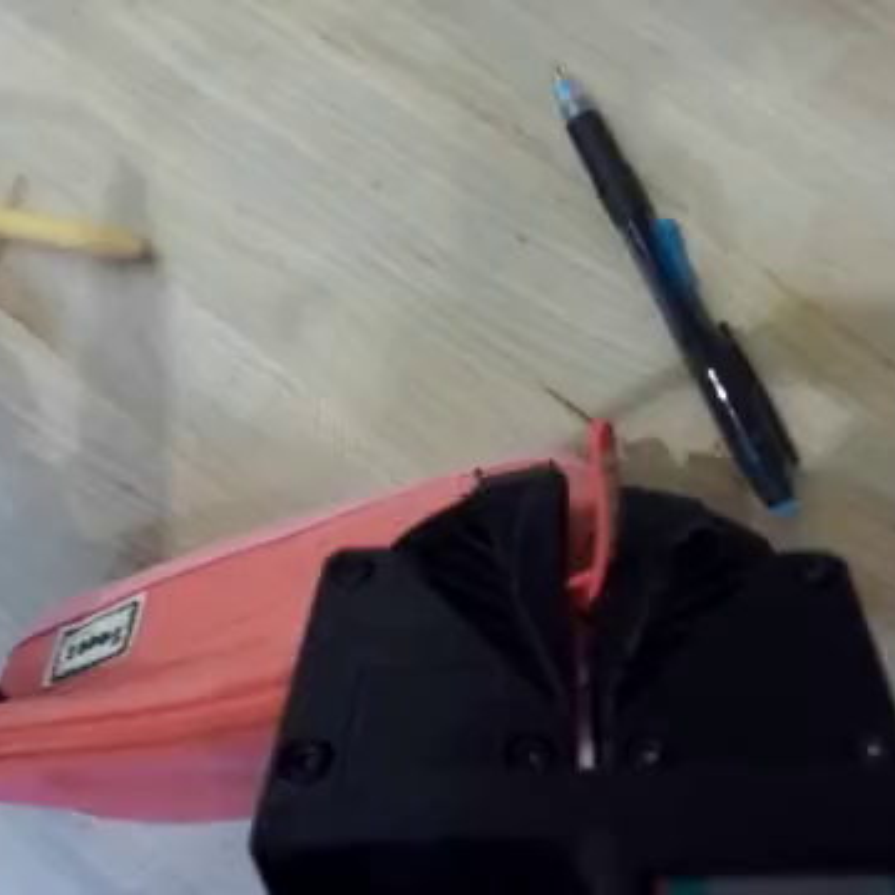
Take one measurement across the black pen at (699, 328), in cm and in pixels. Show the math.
Real size ~ 14.2 cm
Edges: (572, 81), (792, 507)
Size in pixels = sqrt((792 - 572)**2 + (507 - 81)**2) = 479 px
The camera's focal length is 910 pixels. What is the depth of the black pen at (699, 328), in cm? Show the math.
Distance from the camera = focal length * real size / size in pixels = 910 * 14.2 / 479 = 27.0 cm
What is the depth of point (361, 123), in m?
0.29
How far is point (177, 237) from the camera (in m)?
0.31
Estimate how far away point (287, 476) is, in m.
0.30
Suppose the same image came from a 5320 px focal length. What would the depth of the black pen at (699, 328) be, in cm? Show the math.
Distance from the camera = focal length * real size / size in pixels = 5320 * 14.2 / 479 = 157.7 cm
